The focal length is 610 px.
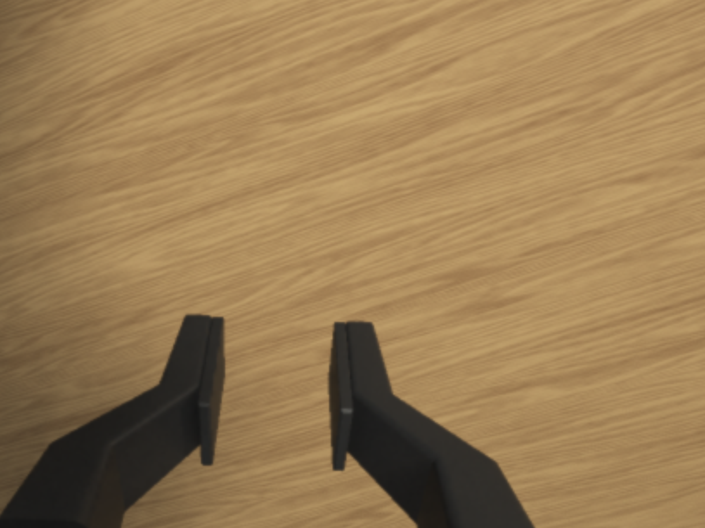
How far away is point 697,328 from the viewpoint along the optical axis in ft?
1.343

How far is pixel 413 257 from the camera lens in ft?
1.293

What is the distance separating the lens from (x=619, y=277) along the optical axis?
40.0cm

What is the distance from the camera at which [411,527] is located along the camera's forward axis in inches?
17.64

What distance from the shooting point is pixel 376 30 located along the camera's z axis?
13.97 inches

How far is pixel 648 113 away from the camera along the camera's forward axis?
372 millimetres
